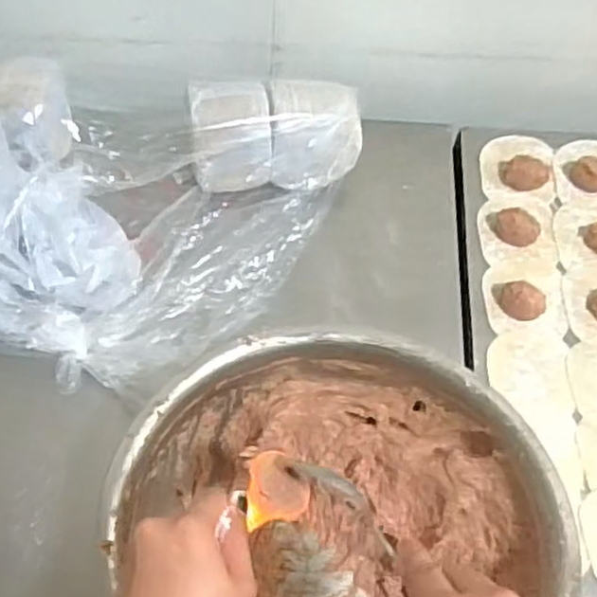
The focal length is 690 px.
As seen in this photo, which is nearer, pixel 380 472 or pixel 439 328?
pixel 380 472

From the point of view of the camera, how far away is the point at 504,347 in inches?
24.97

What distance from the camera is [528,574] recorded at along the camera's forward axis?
441 mm

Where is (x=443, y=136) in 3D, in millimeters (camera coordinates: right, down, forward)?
(144, -160, 779)

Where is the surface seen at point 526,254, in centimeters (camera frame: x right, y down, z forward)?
(20.9, -3.6, 69.5)

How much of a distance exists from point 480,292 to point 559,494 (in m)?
0.26

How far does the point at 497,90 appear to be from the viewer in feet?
2.73

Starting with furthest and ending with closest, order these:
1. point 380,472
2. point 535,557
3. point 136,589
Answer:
point 380,472 → point 535,557 → point 136,589

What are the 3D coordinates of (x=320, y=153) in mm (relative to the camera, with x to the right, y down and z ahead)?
(17, -126, 664)

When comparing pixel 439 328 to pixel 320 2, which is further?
pixel 320 2

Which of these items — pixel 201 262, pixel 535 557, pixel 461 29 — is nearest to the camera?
pixel 535 557

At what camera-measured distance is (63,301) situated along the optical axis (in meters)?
0.57

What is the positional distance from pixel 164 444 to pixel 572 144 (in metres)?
0.53

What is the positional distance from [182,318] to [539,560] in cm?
33.6

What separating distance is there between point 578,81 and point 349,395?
49.9 centimetres

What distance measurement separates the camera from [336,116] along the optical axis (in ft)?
2.20

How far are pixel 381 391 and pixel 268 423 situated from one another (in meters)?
0.09

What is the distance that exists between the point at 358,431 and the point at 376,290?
0.20 metres

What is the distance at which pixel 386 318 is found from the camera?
2.194 ft

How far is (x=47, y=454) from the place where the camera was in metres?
0.55

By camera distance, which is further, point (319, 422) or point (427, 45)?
point (427, 45)

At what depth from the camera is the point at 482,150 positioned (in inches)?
30.13

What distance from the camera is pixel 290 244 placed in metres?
0.65
